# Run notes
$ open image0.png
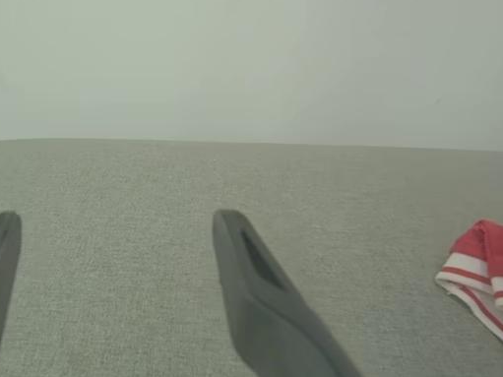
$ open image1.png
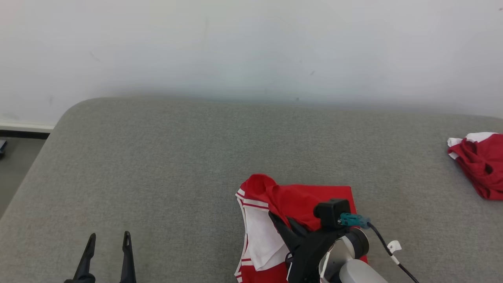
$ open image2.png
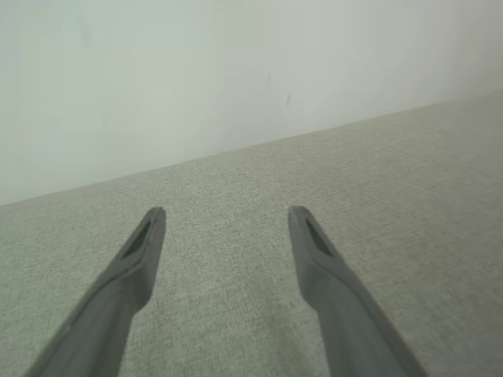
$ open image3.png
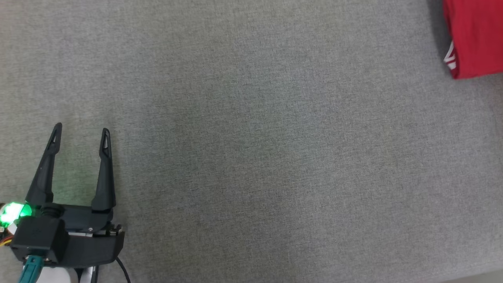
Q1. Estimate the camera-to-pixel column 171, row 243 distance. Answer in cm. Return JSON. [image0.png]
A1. {"value_cm": 33.2}

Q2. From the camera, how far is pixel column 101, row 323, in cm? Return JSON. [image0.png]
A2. {"value_cm": 26.3}

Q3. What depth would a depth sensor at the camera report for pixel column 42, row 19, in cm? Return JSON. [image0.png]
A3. {"value_cm": 61.5}

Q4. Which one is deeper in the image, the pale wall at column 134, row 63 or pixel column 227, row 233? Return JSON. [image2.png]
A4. {"value": "pale wall at column 134, row 63"}

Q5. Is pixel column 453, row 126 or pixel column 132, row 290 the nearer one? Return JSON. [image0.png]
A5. {"value": "pixel column 132, row 290"}

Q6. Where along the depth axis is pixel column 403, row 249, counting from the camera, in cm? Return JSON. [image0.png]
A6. {"value_cm": 35.4}

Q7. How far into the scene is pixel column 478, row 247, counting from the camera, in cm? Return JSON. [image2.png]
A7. {"value_cm": 16.6}

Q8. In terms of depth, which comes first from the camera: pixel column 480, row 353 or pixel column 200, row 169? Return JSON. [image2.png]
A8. {"value": "pixel column 480, row 353"}

